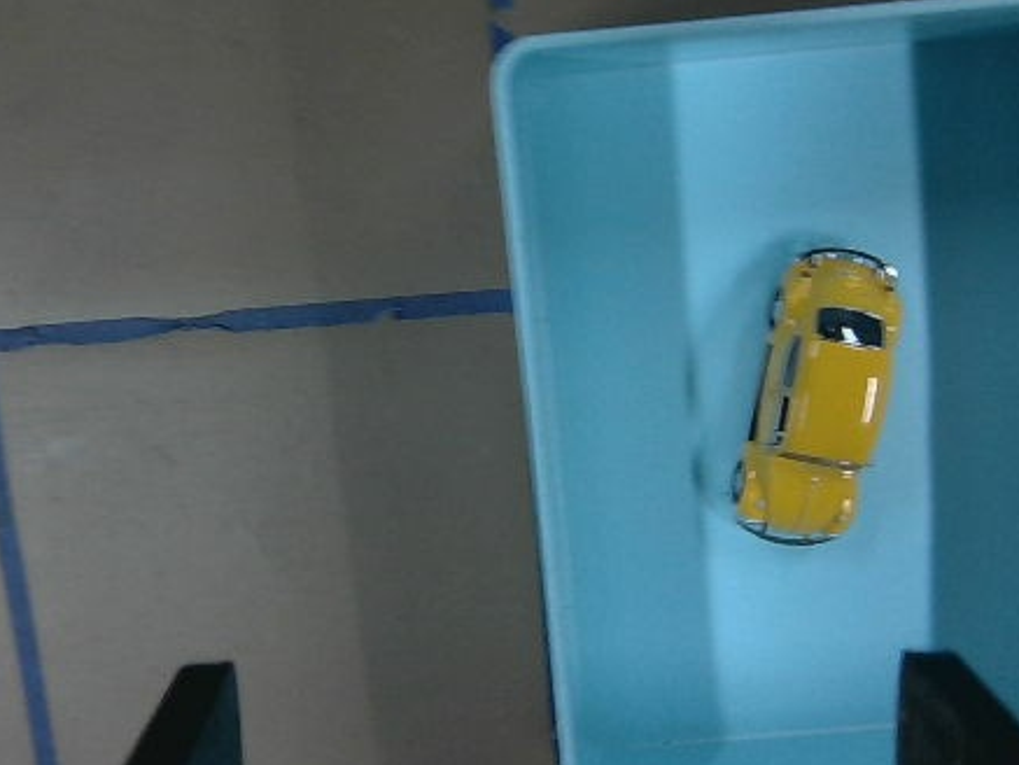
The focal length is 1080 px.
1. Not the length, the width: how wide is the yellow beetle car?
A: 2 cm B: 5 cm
B
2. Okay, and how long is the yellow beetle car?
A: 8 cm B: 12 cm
B
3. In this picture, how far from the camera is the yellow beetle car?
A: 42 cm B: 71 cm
A
